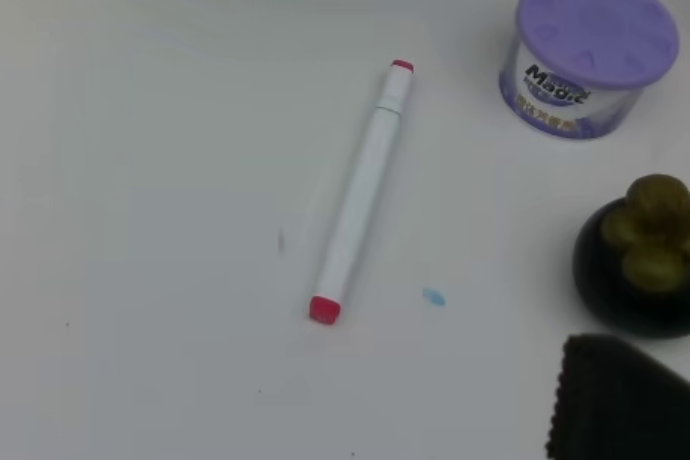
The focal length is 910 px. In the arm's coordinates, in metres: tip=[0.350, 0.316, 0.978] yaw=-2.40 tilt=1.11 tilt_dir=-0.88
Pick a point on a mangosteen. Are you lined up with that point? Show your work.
Mangosteen: at (648, 256)
Going straight down, the gripper lands: below the image
Offset right in the image ≈ 0.239 m
Offset up in the image ≈ 0.204 m
Image right, in the arm's axes = (cos(yaw), sin(yaw)) = (cos(-2.40), sin(-2.40)) = (-0.737, -0.675)
Image up, in the arm's axes = (-sin(yaw), cos(yaw)) = (0.675, -0.737)
Move = offset right × image right + offset up × image up = 0.239 × (-0.737, -0.675) + 0.204 × (0.675, -0.737) = (-0.038, -0.312) m
New position = tip + move = (0.350, 0.316) + (-0.038, -0.312) = (0.312, 0.004) m
Length of the move = √((-0.038)² + (-0.312)²) = 0.314 m
Lined up (within 0.02 m)? 0.314 ≥ 0.02, so no
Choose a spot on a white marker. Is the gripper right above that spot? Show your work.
White marker: at (363, 190)
Going straight down, the gripper lands: below the image
Offset right in the image ≈ 0.108 m
Offset up in the image ≈ 0.275 m
Image right, in the arm's axes = (cos(yaw), sin(yaw)) = (cos(-2.40), sin(-2.40)) = (-0.737, -0.675)
Image up, in the arm's axes = (-sin(yaw), cos(yaw)) = (0.675, -0.737)
Move = offset right × image right + offset up × image up = 0.108 × (-0.737, -0.675) + 0.275 × (0.675, -0.737) = (0.106, -0.276) m
New position = tip + move = (0.350, 0.316) + (0.106, -0.276) = (0.456, 0.040) m
Length of the move = √(0.106² + (-0.276)²) = 0.296 m
Lined up (within 0.02 m)? 0.296 ≥ 0.02, so no
